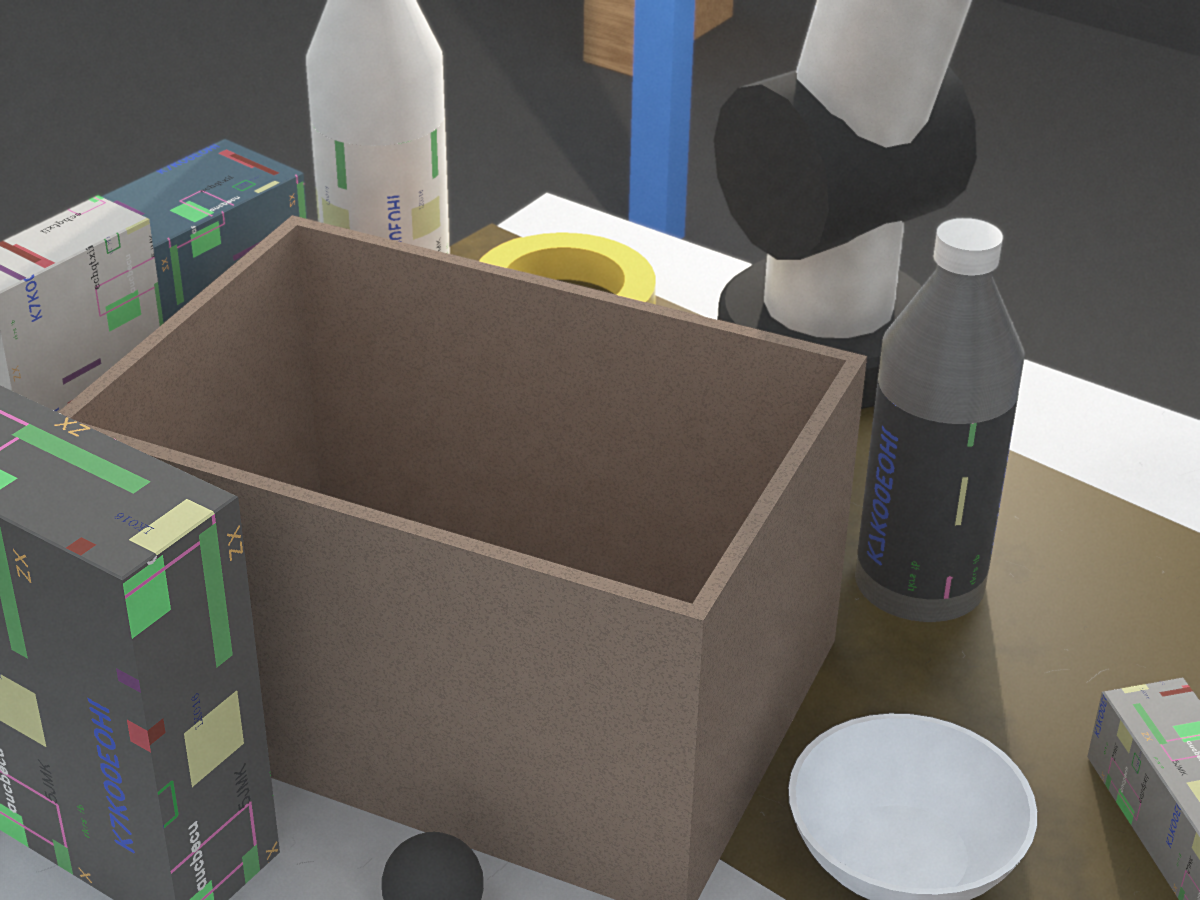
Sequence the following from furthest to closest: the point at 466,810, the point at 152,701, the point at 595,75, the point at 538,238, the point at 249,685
the point at 595,75 > the point at 538,238 > the point at 466,810 > the point at 249,685 > the point at 152,701

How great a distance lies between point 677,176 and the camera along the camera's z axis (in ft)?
8.823

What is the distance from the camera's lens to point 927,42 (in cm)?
101.5

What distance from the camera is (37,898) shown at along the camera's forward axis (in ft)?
2.747

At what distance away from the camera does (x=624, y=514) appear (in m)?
0.982

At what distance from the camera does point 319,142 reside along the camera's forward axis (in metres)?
1.099

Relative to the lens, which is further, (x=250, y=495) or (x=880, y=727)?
(x=880, y=727)

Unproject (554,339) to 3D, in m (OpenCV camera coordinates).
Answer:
(-0.022, -0.053, 0.940)

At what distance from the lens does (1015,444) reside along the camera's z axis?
1119 millimetres

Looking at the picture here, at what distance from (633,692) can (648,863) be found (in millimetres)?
94

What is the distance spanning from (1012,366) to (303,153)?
2.186 meters

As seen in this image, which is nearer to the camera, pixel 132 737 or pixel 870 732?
pixel 132 737

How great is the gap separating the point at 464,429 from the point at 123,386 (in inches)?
7.68

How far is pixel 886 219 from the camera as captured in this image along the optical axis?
109.6 cm

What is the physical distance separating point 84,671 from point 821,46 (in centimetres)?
52.2

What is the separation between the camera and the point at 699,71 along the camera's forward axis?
3221 mm

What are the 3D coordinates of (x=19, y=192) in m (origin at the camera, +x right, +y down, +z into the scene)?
(-0.847, -0.376, 2.853)

